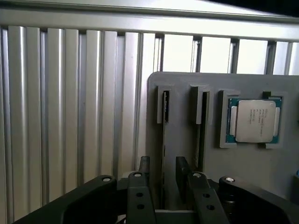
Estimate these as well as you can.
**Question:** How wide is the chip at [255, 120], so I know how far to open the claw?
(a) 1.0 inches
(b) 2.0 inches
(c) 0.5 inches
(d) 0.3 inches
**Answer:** (b) 2.0 inches

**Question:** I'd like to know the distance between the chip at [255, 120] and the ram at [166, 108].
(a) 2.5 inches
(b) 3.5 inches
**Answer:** (b) 3.5 inches

